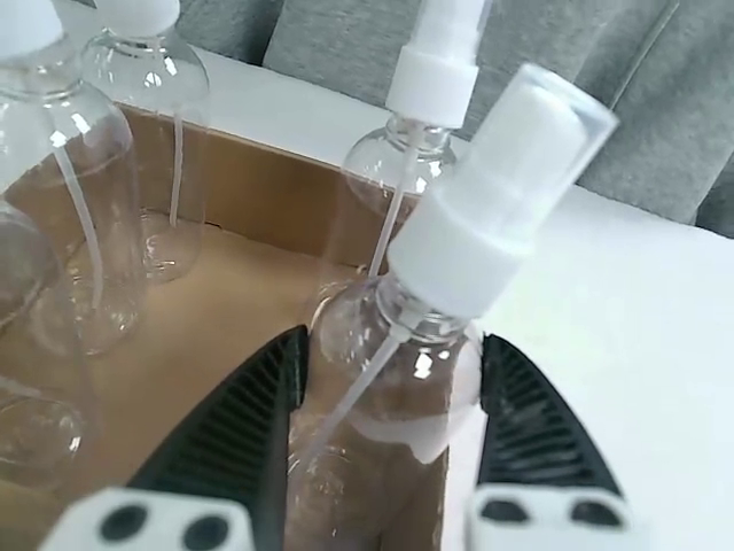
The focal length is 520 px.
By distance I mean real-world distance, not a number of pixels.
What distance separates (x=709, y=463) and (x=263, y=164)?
25.3 centimetres

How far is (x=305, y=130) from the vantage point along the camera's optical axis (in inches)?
13.61

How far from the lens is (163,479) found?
0.081 m

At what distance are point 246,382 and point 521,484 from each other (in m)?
0.058

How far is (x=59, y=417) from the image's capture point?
17.8cm

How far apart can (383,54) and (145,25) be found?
0.218 meters

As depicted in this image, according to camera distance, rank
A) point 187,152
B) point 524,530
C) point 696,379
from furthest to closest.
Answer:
point 696,379 > point 187,152 > point 524,530

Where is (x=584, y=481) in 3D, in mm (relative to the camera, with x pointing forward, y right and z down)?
(85, 34, 33)

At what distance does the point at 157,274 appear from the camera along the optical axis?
22.8 centimetres

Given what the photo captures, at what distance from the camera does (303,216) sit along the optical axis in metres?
0.238

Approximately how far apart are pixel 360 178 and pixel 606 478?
0.382ft

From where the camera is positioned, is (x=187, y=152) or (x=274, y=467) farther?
(x=187, y=152)

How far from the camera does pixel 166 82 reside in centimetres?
17.6

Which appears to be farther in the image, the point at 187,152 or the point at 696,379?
the point at 696,379

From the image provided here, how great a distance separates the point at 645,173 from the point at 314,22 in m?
0.250

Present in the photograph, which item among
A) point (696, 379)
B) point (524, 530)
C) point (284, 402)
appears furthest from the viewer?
point (696, 379)

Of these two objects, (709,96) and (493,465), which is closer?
(493,465)

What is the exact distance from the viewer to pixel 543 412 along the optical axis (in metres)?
0.103

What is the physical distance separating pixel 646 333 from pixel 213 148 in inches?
10.07

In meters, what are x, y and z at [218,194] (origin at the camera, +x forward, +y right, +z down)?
(0.238, -0.073, -0.037)

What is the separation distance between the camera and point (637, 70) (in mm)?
328

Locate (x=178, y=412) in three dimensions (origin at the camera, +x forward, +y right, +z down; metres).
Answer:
(0.194, -0.075, 0.051)

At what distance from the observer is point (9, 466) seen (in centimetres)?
16.5
